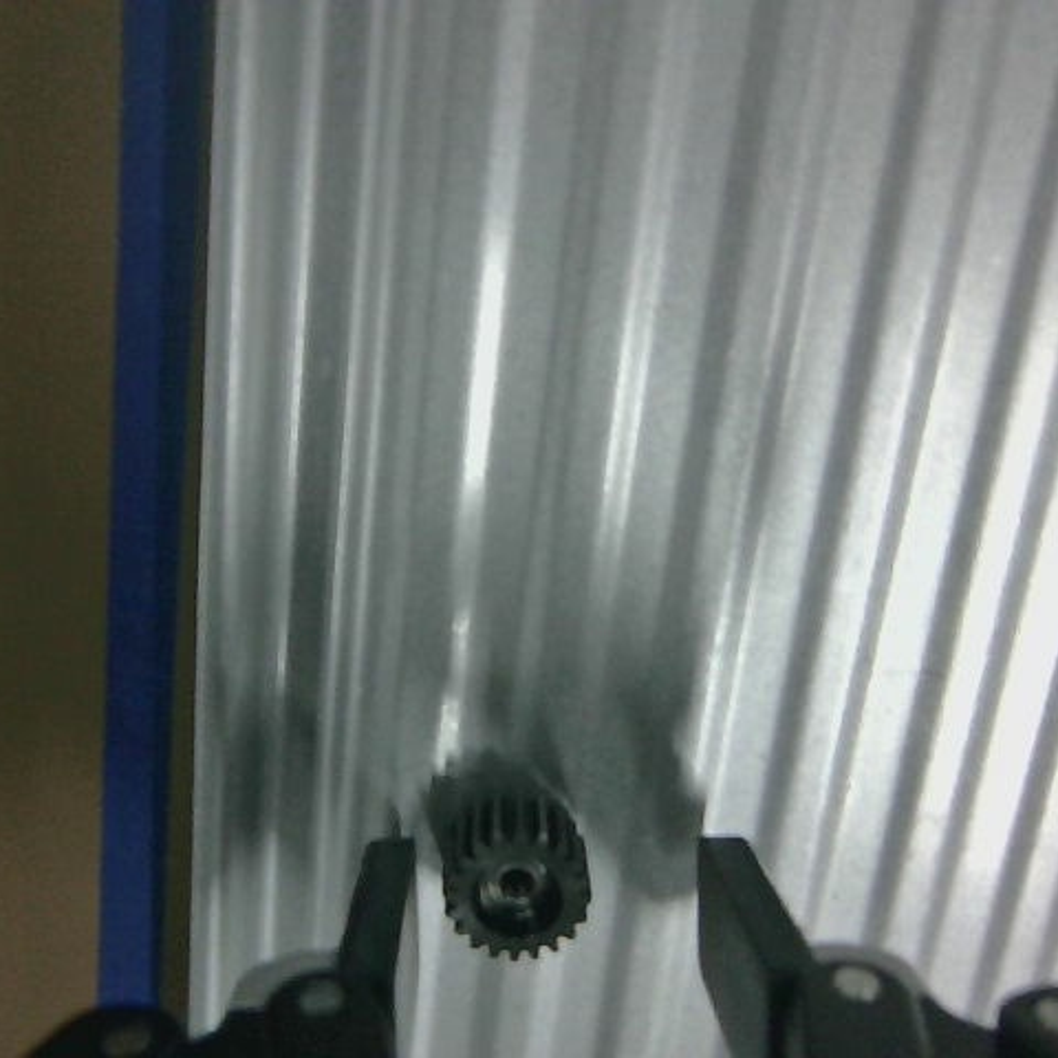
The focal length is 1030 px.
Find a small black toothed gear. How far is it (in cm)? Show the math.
Location: (516, 891)
Edges: (506, 794), (524, 950)
Span in the image = √((524 − 506)² + (950 − 794)²) = 157 px
Real span ≈ 2.3 cm
Distance = focal length × real span / span in the image = 1030 × 2.3 / 157 = 15.1 cm
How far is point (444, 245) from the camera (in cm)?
14.1
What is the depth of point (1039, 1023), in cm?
10.2
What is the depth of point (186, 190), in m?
0.14
